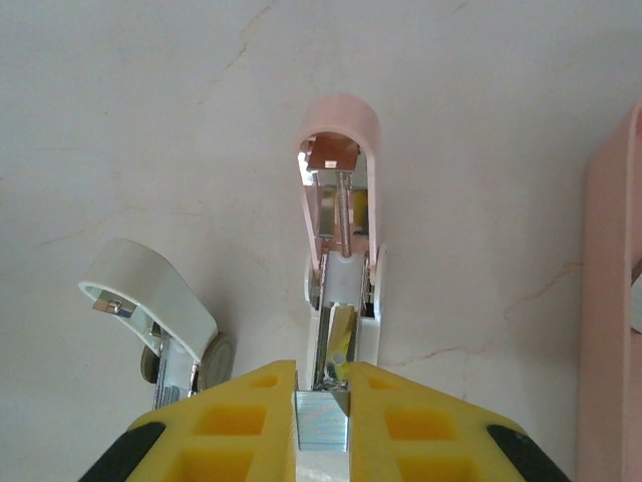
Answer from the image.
Has the staples at column 321, row 427 got more than 70 millimetres of space between it and the camera?
yep

Which object, the point at column 228, row 411 or the point at column 416, row 85, has more distance to the camera?
the point at column 416, row 85

Depth-wise, which is further back, the point at column 311, row 369 or the point at column 209, row 36?
the point at column 209, row 36

At what distance from the camera does the point at column 569, row 239 appear? Say it as you would aloud.
one hundred forty-four millimetres

Estimate how far the staples at column 321, row 427 lies from the point at column 311, row 369 in the physical scene. Say it as you would aloud.
sixty-eight millimetres

what is distance of the point at column 469, row 253 to the camera
Say it as you would aloud.
one hundred fifty-one millimetres

